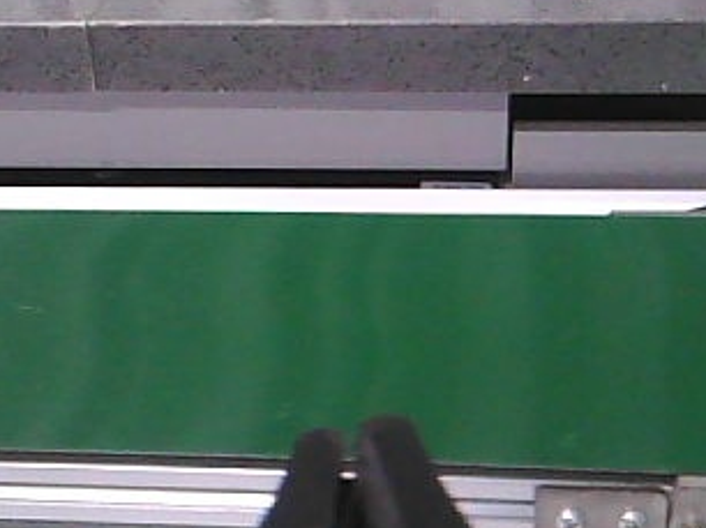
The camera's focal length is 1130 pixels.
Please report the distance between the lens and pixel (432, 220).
42.2 centimeters.
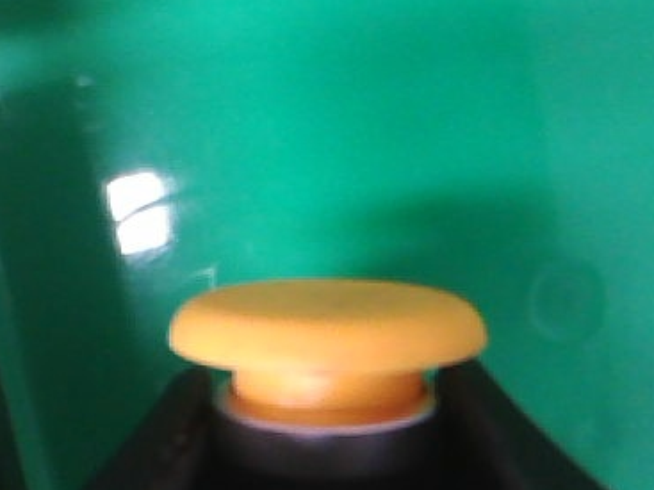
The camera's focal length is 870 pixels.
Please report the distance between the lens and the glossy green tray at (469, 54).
17.2 centimeters.
